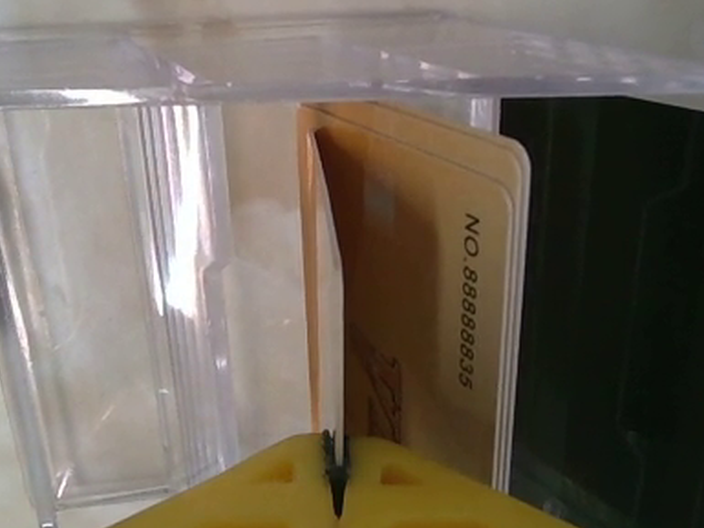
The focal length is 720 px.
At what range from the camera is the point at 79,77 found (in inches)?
5.01

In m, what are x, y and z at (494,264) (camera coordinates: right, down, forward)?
(0.017, 0.000, 0.086)

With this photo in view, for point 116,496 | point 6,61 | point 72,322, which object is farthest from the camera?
point 116,496

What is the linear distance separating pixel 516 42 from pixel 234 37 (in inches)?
2.16

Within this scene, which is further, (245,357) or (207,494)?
(245,357)

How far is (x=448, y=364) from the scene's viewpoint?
0.323 ft

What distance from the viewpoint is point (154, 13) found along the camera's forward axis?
0.128 m

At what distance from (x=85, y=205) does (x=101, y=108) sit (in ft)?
0.066

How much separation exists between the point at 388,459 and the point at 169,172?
0.080 meters

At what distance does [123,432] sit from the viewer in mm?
164

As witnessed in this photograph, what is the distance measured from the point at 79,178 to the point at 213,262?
0.031 meters

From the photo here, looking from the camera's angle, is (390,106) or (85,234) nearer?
(390,106)

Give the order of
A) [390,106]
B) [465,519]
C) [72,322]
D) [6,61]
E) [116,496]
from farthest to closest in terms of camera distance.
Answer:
[116,496]
[72,322]
[6,61]
[390,106]
[465,519]

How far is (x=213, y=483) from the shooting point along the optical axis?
0.261ft

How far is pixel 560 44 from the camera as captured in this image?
14.2 centimetres

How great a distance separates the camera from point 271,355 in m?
0.162

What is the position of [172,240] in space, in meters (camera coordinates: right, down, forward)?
(-0.037, -0.005, 0.147)

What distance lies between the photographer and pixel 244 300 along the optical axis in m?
0.155

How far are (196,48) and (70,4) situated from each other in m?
0.024

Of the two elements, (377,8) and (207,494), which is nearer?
(207,494)

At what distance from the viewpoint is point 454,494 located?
0.077m

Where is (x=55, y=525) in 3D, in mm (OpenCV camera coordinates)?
(-70, 61, 172)

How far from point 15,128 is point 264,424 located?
0.085 m
